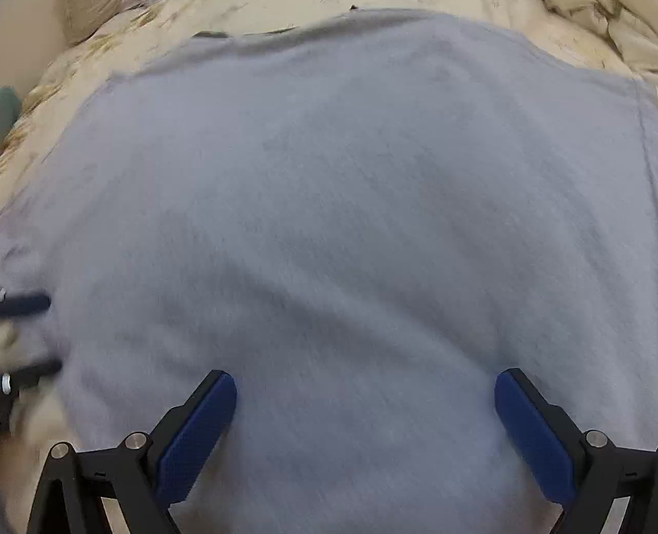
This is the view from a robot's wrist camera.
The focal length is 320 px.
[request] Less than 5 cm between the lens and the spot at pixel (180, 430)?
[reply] No
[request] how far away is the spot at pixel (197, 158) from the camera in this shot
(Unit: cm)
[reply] Around 15.2 cm
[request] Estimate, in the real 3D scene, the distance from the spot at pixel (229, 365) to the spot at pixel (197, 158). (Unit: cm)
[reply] Around 10.9 cm
